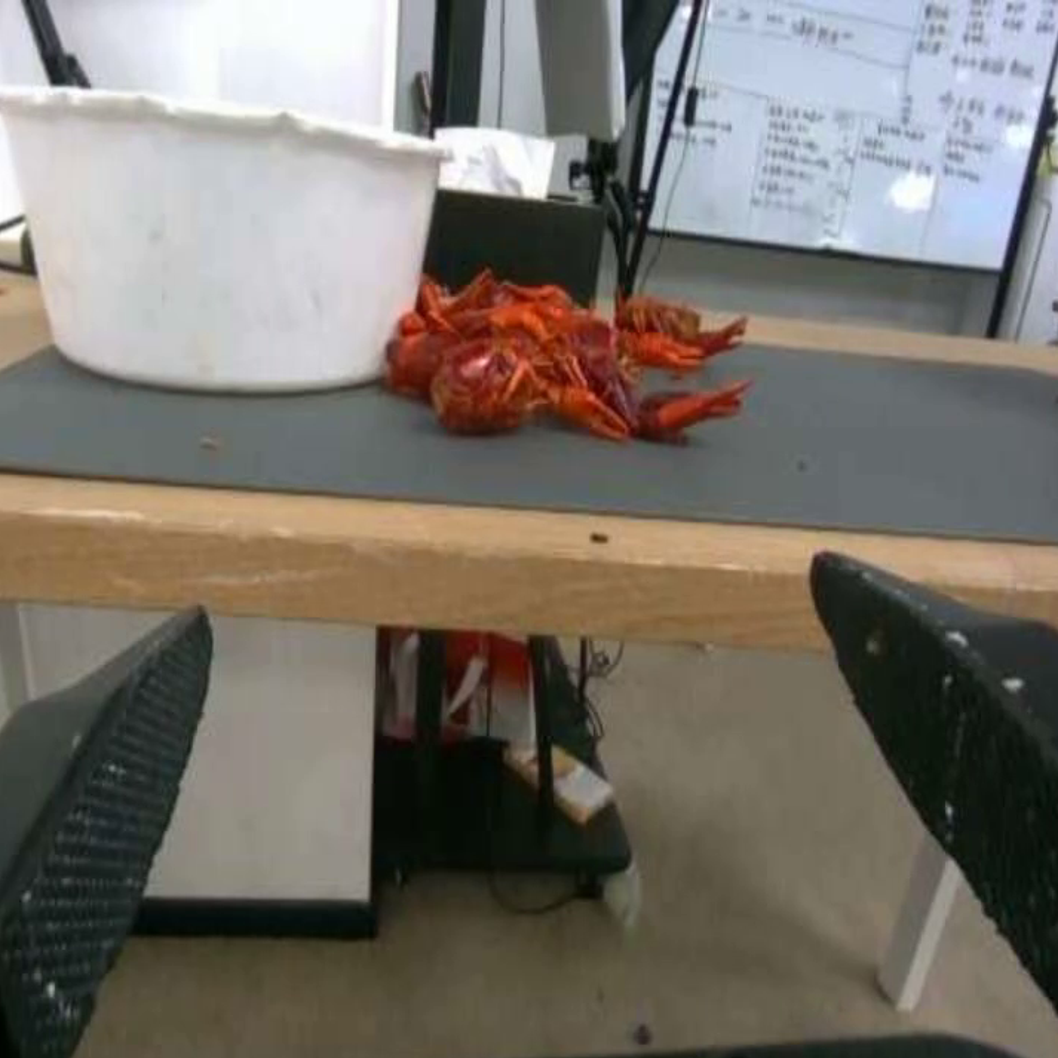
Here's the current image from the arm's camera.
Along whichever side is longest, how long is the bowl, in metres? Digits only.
0.183
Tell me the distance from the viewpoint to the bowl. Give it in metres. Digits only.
0.299
